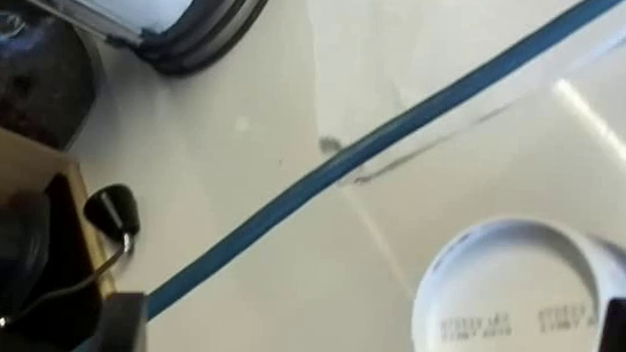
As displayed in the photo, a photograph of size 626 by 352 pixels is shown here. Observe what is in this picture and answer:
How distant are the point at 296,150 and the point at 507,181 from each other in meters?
0.144

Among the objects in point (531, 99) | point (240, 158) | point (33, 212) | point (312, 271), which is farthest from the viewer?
point (33, 212)

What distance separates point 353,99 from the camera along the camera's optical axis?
0.480m

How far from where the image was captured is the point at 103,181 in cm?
63.7

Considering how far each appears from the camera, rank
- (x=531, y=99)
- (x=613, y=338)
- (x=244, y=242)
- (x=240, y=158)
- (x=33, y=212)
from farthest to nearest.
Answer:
(x=33, y=212), (x=240, y=158), (x=531, y=99), (x=244, y=242), (x=613, y=338)

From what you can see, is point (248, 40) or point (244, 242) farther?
point (248, 40)

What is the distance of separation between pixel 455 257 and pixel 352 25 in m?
0.260

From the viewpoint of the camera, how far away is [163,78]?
627mm

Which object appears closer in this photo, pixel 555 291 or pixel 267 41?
pixel 555 291

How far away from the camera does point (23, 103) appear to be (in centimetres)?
64.1

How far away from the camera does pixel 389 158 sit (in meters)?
0.448

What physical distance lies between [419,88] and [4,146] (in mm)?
342

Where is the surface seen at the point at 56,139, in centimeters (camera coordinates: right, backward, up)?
(-21.1, -67.5, 3.1)

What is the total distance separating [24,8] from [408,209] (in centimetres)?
34.6

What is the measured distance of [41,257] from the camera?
23.06 inches

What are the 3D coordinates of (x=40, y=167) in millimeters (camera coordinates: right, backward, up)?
(-219, -656, 7)

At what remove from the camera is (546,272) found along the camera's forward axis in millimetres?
251

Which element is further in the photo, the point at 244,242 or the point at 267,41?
the point at 267,41

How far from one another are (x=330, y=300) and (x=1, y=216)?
293mm

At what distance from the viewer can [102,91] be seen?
68.7 cm

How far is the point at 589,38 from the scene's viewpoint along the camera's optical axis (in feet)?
1.301

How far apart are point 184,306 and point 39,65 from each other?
23.8 cm

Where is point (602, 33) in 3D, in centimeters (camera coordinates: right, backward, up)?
(12.5, -39.4, 6.2)
